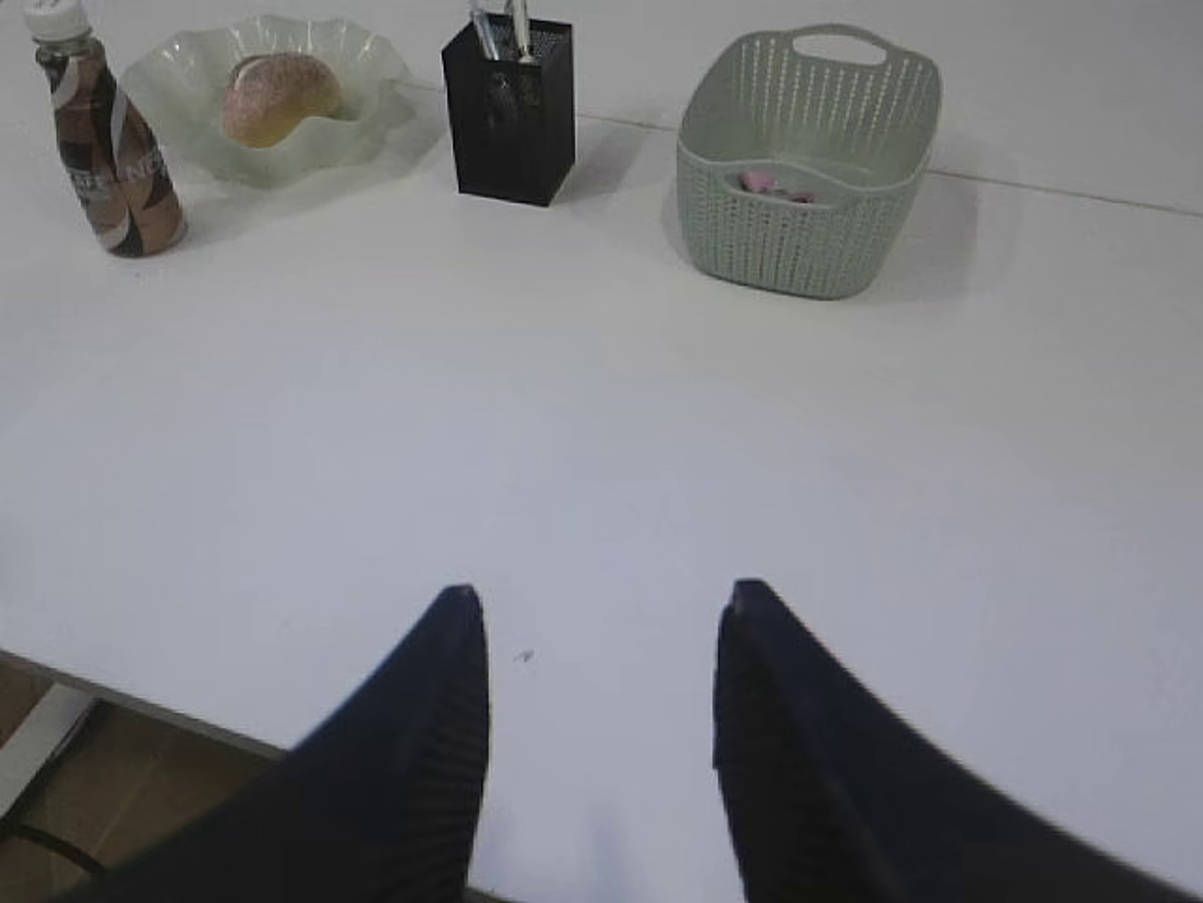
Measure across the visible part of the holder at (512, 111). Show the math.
Actual span ≈ 9.1 cm
Opposite edges: (449, 113), (573, 109)
Span in pixels = √((573 − 449)² + (113 − 109)²) = 124 px
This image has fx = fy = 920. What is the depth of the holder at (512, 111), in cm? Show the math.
Distance from the camera = focal length × actual span ÷ span in pixels = 920 × 9.1 ÷ 124 = 67.5 cm
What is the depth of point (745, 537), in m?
0.466
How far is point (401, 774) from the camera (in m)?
0.077
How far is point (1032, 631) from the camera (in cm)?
42.8
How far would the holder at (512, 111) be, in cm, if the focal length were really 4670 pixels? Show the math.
Distance from the camera = focal length × actual span ÷ span in pixels = 4670 × 9.1 ÷ 124 = 342.7 cm
